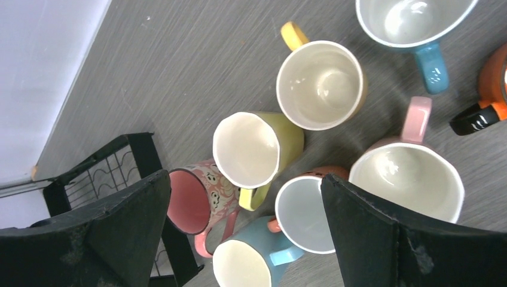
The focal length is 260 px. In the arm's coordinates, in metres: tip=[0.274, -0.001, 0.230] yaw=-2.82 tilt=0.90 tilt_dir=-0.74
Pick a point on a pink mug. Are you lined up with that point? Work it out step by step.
Pink mug: at (205, 194)
Going straight down, the gripper lands at: (335, 143)
Gap right in the picture ≈ -0.130 m
Gap up in the picture ≈ -0.062 m
Picture right, in the arm's axes = (cos(yaw), sin(yaw)) = (cos(-2.82), sin(-2.82)) = (-0.949, -0.316)
Picture up, in the arm's axes = (-sin(yaw), cos(yaw)) = (0.316, -0.949)
Move = gap right * picture right + gap up * picture up = -0.130 * (-0.949, -0.316) + (-0.062) * (0.316, -0.949) = (0.104, 0.100) m
New position = tip + move = (0.274, -0.001) + (0.104, 0.100) = (0.378, 0.099) m
Distance to move = sqrt(0.104^2 + 0.100^2) = 0.144 m
Lined up (within 0.02 m)? 0.144 >= 0.02, so no
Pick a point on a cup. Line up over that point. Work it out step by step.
Cup: at (321, 79)
Going straight down, the gripper lands at: (335, 143)
Gap right in the picture ≈ -0.017 m
Gap up in the picture ≈ 0.081 m
Picture right, in the arm's axes = (cos(yaw), sin(yaw)) = (cos(-2.82), sin(-2.82)) = (-0.949, -0.316)
Picture up, in the arm's axes = (-sin(yaw), cos(yaw)) = (0.316, -0.949)
Move = gap right * picture right + gap up * picture up = -0.017 * (-0.949, -0.316) + 0.081 * (0.316, -0.949) = (0.042, -0.071) m
New position = tip + move = (0.274, -0.001) + (0.042, -0.071) = (0.316, -0.072) m
Distance to move = sqrt(0.042^2 + (-0.071)^2) = 0.082 m
Already lined up (within 0.02 m)? 0.082 >= 0.02, so no
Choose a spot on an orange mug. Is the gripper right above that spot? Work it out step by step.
Orange mug: at (486, 113)
Going straight down, the gripper lands at: (335, 143)
Gap right in the picture ≈ 0.132 m
Gap up in the picture ≈ 0.037 m
Picture right, in the arm's axes = (cos(yaw), sin(yaw)) = (cos(-2.82), sin(-2.82)) = (-0.949, -0.316)
Picture up, in the arm's axes = (-sin(yaw), cos(yaw)) = (0.316, -0.949)
Move = gap right * picture right + gap up * picture up = 0.132 * (-0.949, -0.316) + 0.037 * (0.316, -0.949) = (-0.114, -0.077) m
New position = tip + move = (0.274, -0.001) + (-0.114, -0.077) = (0.160, -0.078) m
Distance to move = sqrt((-0.114)^2 + (-0.077)^2) = 0.138 m
Lined up (within 0.02 m)? 0.138 >= 0.02, so no
